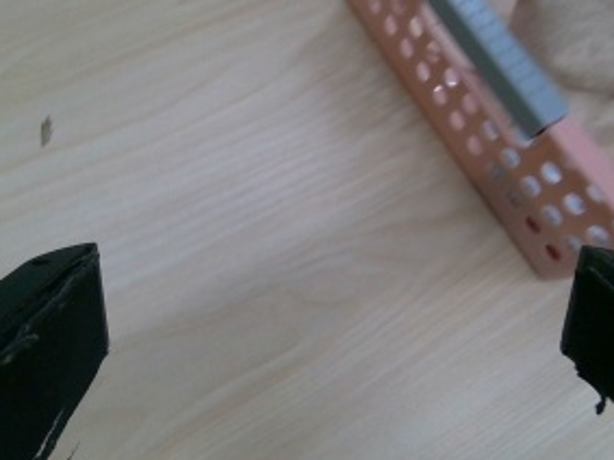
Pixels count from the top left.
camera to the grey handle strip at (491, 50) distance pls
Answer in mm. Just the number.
169
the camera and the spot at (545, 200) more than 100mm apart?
yes
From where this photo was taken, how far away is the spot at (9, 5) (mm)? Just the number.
251
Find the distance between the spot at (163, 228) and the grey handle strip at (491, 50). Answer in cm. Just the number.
15.9
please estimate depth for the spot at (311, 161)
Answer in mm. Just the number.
242
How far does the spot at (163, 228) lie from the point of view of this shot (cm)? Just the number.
22.6
